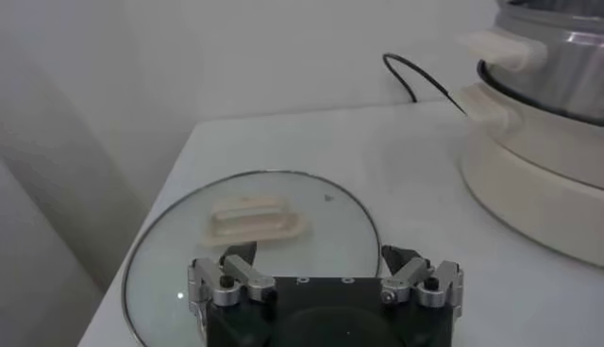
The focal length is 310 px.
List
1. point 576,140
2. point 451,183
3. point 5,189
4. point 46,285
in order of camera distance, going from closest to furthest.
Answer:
1. point 576,140
2. point 451,183
3. point 5,189
4. point 46,285

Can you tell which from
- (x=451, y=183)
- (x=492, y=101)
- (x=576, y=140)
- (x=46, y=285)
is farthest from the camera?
(x=46, y=285)

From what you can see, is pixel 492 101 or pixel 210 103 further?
pixel 210 103

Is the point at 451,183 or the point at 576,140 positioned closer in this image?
the point at 576,140

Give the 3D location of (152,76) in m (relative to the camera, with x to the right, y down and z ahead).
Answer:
(-0.282, -0.183, 0.575)

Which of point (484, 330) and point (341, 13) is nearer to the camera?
point (484, 330)

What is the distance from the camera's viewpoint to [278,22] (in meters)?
0.54

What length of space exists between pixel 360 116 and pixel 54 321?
72.4 cm

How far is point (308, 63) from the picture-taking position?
58.3 cm

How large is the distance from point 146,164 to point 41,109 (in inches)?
8.29

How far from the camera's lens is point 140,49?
0.55 m

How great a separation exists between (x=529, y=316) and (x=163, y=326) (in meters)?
0.33

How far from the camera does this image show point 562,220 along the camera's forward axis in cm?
30.2

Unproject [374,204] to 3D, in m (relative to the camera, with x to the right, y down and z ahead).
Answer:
(0.092, 0.038, 0.407)

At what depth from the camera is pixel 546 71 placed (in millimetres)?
264

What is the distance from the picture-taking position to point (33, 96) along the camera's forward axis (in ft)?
1.90

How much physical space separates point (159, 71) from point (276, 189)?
341 millimetres

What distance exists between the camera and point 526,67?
26.9 centimetres

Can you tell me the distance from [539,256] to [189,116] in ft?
1.98

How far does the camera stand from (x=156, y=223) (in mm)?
389

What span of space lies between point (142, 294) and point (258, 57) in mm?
433

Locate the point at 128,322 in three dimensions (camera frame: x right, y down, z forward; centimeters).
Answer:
(-15.9, 13.4, 27.9)

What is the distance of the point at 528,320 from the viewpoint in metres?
0.27
